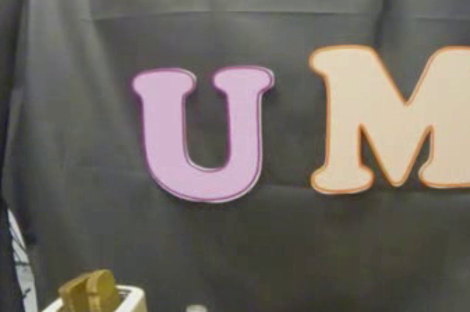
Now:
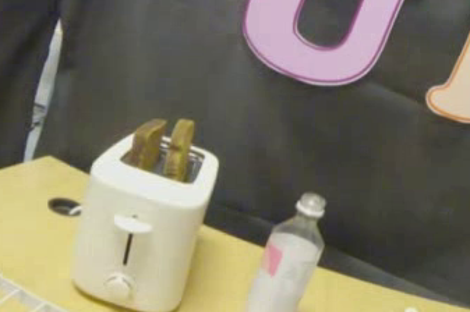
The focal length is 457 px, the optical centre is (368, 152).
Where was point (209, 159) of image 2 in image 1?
[135, 292]
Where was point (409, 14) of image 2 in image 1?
[271, 114]
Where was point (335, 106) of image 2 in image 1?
[247, 214]
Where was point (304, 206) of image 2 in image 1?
out of view
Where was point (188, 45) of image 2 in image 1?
[112, 196]
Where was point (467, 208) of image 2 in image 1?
[401, 264]
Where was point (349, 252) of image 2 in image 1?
out of view
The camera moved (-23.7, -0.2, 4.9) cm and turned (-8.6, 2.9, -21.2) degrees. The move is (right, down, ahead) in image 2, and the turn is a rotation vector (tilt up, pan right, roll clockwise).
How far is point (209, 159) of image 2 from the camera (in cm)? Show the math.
Match in image 1: (135, 292)
Lens distortion: too large to triangulate
Depth ~ 56.9 cm
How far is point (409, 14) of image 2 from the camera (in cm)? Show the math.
Match in image 1: (271, 114)
Lens distortion: too large to triangulate
Depth ~ 80.0 cm
